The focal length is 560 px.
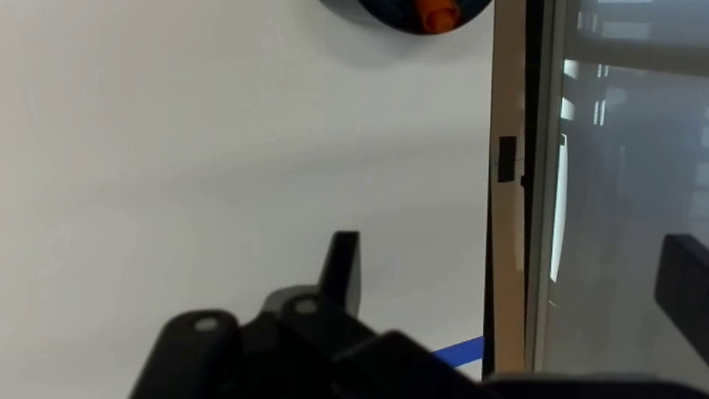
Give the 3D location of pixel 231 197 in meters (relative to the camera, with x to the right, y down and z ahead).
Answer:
(-0.078, -0.001, 0.367)

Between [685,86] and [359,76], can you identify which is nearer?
[359,76]

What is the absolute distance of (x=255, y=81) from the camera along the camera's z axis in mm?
348

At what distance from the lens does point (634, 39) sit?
109.2cm

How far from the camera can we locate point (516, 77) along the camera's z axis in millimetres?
1265

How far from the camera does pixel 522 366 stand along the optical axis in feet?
5.21

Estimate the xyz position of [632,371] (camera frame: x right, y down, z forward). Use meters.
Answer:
(0.663, 0.411, 1.287)

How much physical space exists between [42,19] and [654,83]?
3.618ft

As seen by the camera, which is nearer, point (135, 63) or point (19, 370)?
point (135, 63)

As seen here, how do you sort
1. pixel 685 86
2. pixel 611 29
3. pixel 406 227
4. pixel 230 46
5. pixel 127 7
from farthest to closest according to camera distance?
pixel 611 29 > pixel 685 86 > pixel 406 227 > pixel 230 46 > pixel 127 7

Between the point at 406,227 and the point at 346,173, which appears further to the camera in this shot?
the point at 406,227

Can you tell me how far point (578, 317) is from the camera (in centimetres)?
139.7

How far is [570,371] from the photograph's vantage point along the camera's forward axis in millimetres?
1466

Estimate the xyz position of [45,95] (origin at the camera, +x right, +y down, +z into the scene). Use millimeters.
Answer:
(-165, -56, 313)

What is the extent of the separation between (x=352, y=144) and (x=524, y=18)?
0.99 metres

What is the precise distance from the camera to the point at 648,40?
106.8 centimetres

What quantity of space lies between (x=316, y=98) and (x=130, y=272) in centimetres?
15.9

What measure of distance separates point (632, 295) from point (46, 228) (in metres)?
1.23

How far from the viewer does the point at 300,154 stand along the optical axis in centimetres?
37.4

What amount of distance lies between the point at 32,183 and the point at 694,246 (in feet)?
1.07

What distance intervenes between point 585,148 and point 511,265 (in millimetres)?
375

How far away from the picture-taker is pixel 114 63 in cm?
31.9

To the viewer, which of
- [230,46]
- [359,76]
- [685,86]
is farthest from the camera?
[685,86]
